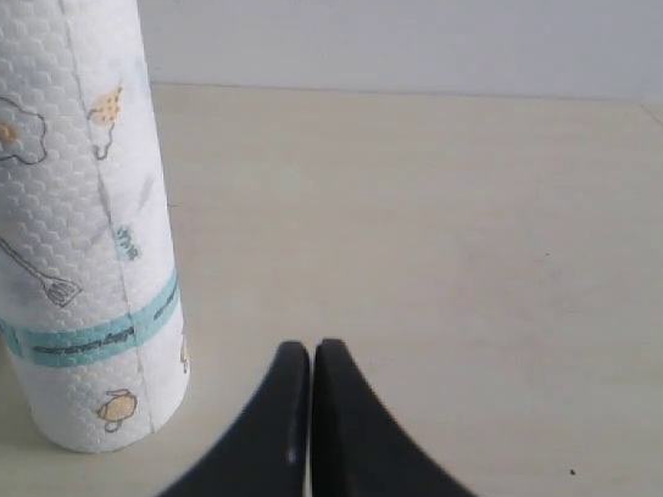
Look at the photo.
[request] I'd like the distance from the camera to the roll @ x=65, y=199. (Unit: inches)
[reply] 9 in.
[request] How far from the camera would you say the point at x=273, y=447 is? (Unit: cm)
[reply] 8 cm, roughly.
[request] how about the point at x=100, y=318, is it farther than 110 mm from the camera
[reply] yes
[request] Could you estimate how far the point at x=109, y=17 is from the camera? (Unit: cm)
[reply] That's 20 cm.
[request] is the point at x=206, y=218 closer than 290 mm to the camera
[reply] no
